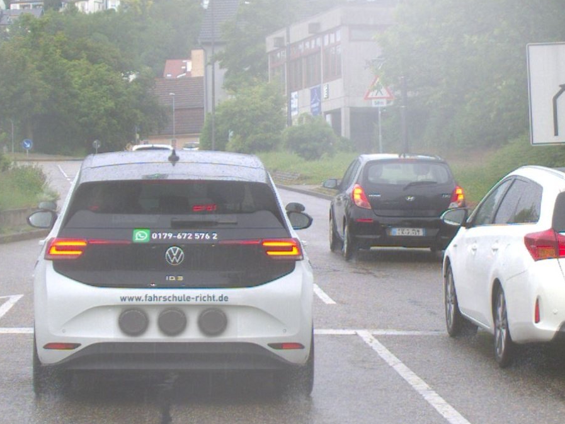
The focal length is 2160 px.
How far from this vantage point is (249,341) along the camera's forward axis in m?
12.7

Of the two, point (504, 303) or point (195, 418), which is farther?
point (504, 303)

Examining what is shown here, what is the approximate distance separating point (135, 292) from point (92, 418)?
2.55ft

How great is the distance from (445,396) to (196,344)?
6.51ft

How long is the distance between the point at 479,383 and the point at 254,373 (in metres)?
2.42

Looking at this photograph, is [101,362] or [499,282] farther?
[499,282]

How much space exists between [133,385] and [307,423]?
104 cm

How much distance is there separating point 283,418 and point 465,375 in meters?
2.82

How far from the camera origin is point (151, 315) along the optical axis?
12.6 m

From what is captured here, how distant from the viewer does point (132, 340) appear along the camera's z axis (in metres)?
12.7

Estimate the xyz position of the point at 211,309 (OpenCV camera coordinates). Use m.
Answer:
(-0.42, 0.56, 12.63)

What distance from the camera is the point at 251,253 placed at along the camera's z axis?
1282cm

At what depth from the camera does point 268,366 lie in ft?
41.8

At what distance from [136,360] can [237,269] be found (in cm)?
80

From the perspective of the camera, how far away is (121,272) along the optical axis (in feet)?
41.6

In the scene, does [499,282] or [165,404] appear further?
[499,282]

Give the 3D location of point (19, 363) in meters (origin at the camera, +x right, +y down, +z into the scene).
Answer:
(-1.90, 1.09, 15.56)

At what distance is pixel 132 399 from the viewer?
1280cm

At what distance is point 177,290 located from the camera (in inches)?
498

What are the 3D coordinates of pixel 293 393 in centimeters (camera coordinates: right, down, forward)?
(6, 106, 1277)

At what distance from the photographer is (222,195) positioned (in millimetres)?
12879
